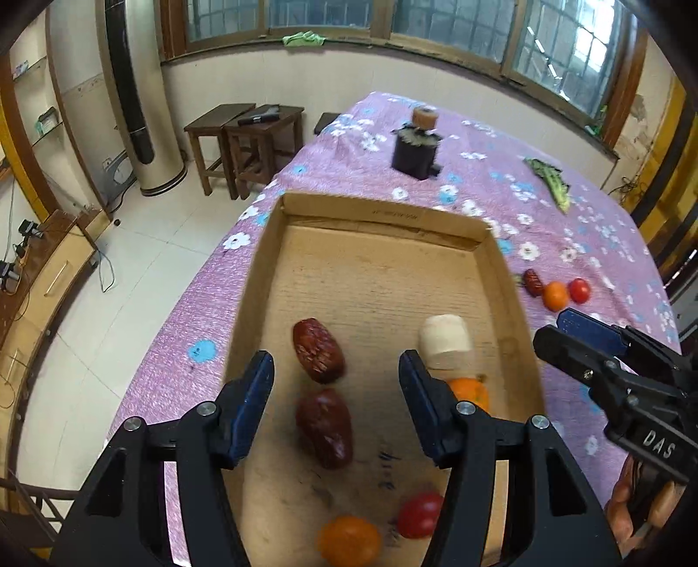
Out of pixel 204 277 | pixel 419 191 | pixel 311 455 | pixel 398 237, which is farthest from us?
pixel 419 191

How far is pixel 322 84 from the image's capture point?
3.529ft

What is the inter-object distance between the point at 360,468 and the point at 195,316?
162 millimetres

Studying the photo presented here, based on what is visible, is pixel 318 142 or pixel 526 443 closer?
pixel 526 443

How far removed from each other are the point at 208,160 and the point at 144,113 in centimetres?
55.2

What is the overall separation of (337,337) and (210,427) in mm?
126

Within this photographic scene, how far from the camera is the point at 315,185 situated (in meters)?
0.285

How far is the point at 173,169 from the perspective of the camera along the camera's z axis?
1463 mm

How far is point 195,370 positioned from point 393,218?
0.204m

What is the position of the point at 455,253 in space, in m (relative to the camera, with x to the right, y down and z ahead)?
(0.121, -0.033, 0.252)

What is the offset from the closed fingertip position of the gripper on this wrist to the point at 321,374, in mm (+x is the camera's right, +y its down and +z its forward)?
(-8, 17, 22)

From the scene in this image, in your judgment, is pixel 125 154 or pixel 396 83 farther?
pixel 125 154

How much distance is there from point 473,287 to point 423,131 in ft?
0.714

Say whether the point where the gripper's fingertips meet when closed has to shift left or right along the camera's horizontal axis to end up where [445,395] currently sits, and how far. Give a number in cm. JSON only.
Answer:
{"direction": "right", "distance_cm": 3.8}

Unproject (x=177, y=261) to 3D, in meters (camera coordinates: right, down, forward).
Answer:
(-0.784, -0.125, 1.172)

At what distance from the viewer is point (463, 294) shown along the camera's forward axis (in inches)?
8.78

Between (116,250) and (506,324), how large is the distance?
5.772 feet

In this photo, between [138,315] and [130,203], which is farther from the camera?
[130,203]

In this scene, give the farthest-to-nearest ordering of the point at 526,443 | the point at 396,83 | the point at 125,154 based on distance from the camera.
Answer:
1. the point at 125,154
2. the point at 396,83
3. the point at 526,443

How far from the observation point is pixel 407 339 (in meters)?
0.192

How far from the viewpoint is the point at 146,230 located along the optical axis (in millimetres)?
1281

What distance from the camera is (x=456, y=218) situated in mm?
228

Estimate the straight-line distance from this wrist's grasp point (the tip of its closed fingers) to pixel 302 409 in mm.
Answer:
36

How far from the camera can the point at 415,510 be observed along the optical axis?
106 millimetres

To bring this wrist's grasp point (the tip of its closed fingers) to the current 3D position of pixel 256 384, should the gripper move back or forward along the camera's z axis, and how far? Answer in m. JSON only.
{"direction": "back", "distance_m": 0.039}

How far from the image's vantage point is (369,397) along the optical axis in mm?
164

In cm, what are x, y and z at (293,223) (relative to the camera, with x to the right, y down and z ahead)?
(-3.9, -5.7, 24.2)
